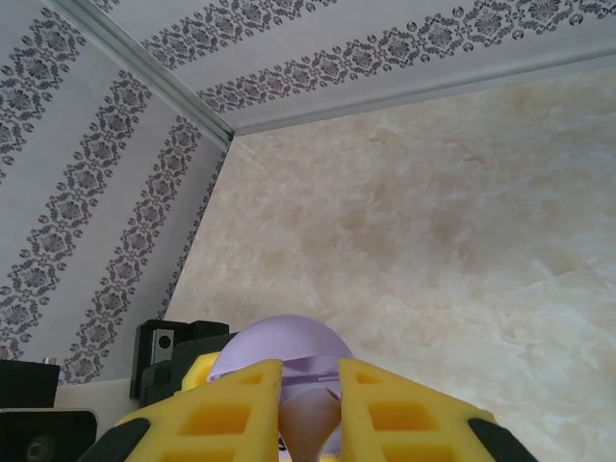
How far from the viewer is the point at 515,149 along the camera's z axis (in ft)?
1.503

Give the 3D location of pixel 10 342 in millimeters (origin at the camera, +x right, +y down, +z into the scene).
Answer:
(-453, 163, 569)

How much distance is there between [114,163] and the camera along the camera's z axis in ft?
2.263

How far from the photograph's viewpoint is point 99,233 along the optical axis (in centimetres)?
67.1

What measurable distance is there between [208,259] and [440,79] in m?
0.492

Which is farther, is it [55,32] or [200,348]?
[55,32]

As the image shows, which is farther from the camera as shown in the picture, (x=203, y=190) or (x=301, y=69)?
(x=203, y=190)

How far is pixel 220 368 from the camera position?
4.41 inches

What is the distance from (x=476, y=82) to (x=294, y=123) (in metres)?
0.337

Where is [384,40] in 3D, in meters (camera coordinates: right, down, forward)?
(0.109, -0.278, 0.538)

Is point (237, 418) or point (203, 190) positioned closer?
point (237, 418)

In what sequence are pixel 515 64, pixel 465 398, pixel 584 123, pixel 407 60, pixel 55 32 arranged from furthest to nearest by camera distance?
1. pixel 55 32
2. pixel 407 60
3. pixel 515 64
4. pixel 584 123
5. pixel 465 398

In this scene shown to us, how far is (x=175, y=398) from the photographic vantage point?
71 millimetres

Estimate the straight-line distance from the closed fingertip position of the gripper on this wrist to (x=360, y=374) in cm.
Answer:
1.7

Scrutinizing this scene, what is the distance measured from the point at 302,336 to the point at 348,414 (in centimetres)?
4.3

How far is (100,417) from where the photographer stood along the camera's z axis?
0.501 feet

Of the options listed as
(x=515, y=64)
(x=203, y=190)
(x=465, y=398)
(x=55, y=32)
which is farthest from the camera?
(x=203, y=190)

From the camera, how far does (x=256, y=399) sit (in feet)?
0.231

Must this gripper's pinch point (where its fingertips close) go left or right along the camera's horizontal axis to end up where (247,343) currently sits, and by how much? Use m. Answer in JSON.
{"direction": "left", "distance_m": 0.018}

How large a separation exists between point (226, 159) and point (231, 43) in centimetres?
24.3

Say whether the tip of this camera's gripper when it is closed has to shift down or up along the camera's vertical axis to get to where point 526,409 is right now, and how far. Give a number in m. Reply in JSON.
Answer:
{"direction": "down", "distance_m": 0.126}

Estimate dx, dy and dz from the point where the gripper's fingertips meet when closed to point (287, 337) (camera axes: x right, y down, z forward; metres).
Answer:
(-0.007, -0.006, 0.015)

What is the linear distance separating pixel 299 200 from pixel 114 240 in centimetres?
35.6

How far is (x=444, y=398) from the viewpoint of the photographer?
2.76 inches

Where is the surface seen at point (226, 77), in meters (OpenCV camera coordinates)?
(-0.153, -0.296, 0.707)

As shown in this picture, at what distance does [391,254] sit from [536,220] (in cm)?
16.9

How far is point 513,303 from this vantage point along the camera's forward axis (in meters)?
0.389
